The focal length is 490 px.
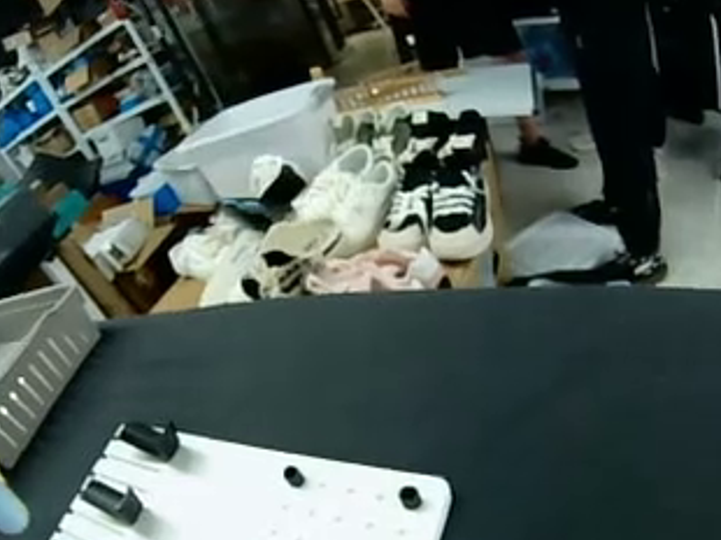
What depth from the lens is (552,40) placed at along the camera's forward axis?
8.142 ft

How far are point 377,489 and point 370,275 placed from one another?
487mm

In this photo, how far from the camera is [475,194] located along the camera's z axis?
35.20 inches

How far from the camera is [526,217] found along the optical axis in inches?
71.87

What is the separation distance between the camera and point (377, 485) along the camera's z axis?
0.276 m

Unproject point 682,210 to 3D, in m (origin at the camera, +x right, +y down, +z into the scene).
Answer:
(1.280, -0.317, 1.660)

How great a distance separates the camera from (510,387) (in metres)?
0.319

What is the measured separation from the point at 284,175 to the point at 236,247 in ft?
0.623

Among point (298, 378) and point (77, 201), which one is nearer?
point (298, 378)

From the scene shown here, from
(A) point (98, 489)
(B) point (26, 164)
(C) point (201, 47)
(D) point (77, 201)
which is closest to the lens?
(A) point (98, 489)

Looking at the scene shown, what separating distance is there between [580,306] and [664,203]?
1756 mm

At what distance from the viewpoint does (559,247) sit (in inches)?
63.18

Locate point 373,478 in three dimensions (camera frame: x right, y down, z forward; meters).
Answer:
(0.010, 0.127, 0.282)

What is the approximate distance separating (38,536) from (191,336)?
256 millimetres

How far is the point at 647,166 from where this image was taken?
127.6cm

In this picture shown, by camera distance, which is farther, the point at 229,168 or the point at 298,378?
the point at 229,168

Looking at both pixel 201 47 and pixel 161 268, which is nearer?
pixel 161 268

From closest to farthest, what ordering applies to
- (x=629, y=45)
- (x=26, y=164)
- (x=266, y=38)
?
(x=629, y=45) → (x=266, y=38) → (x=26, y=164)

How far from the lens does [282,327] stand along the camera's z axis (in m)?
0.448

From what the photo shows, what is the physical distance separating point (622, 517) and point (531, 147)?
2166 millimetres

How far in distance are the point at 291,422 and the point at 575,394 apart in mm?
207

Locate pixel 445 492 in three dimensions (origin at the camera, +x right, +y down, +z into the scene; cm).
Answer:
(5.2, 12.6, 26.1)

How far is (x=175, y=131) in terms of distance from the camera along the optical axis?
3562 mm
